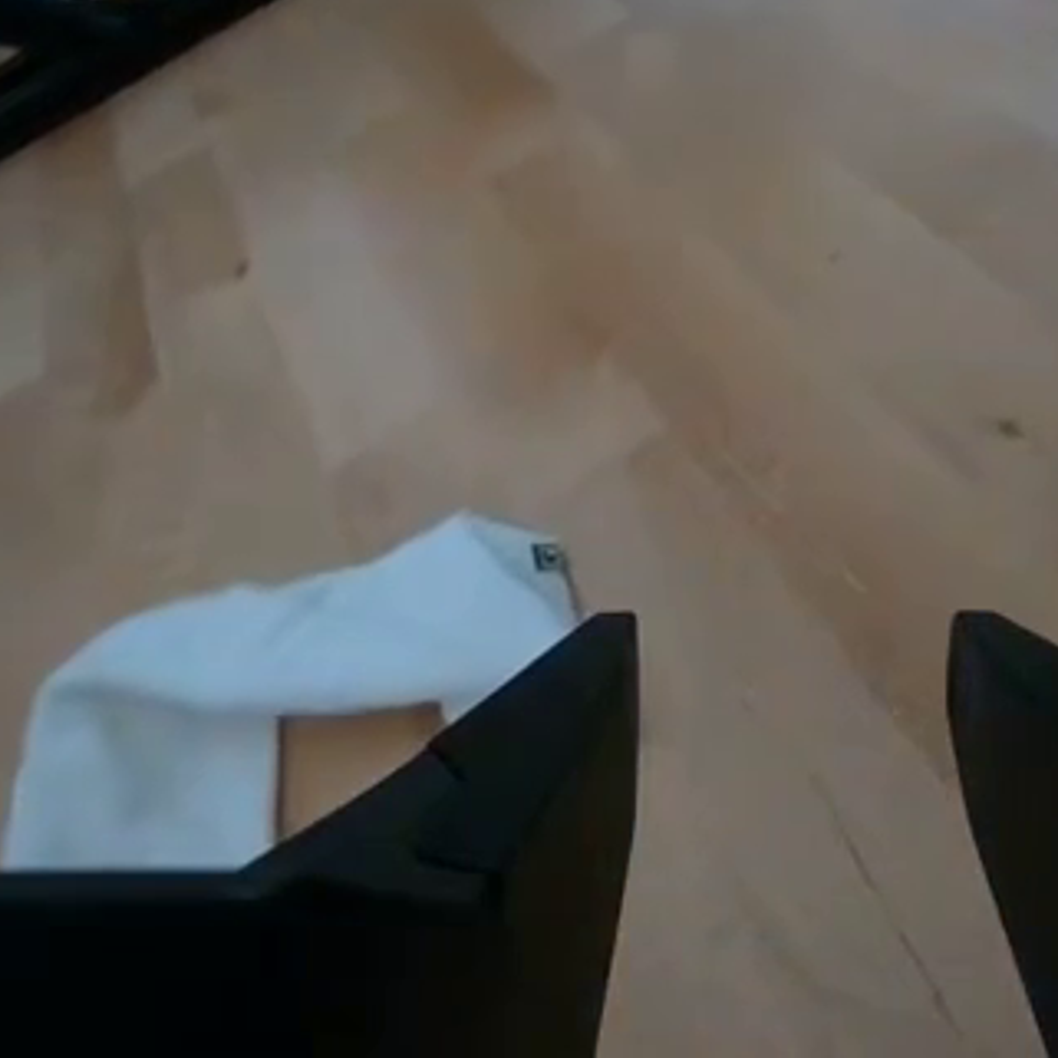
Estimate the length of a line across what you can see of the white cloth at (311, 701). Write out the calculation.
Physical size ~ 13.5 cm
Opposite edges: (13, 794), (571, 621)
Size in pixels = sqrt((571 - 13)**2 + (794 - 621)**2) = 584 px
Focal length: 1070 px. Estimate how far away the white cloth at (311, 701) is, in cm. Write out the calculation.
Distance from the camera = focal length * physical size / size in pixels = 1070 * 13.5 / 584 = 24.7 cm
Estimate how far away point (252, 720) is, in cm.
25.0
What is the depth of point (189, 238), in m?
0.42
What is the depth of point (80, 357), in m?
0.39
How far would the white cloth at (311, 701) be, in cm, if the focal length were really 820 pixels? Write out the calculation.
Distance from the camera = focal length * physical size / size in pixels = 820 * 13.5 / 584 = 19.0 cm
